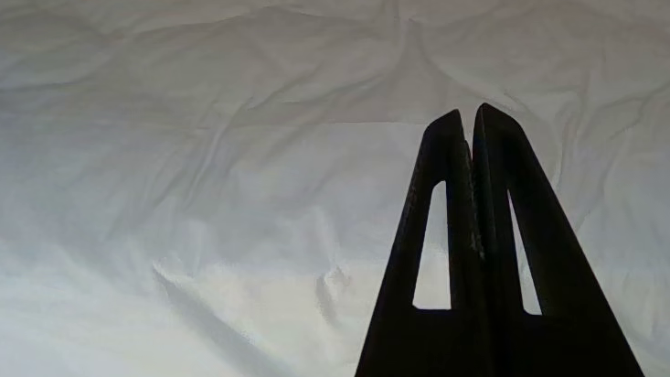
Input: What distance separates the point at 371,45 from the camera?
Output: 585 millimetres
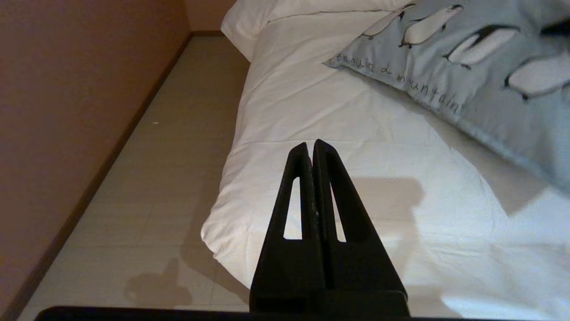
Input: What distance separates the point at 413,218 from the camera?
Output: 414 millimetres
